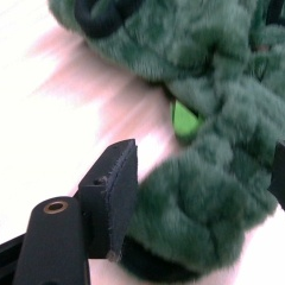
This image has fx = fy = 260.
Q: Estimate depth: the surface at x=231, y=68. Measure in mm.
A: Approx. 148 mm
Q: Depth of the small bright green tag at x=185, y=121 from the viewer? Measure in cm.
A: Approx. 15.5 cm
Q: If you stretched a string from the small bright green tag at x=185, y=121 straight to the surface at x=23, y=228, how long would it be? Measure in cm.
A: Approx. 10.3 cm
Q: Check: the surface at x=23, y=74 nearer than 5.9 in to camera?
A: No
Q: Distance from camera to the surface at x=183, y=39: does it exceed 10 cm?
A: Yes
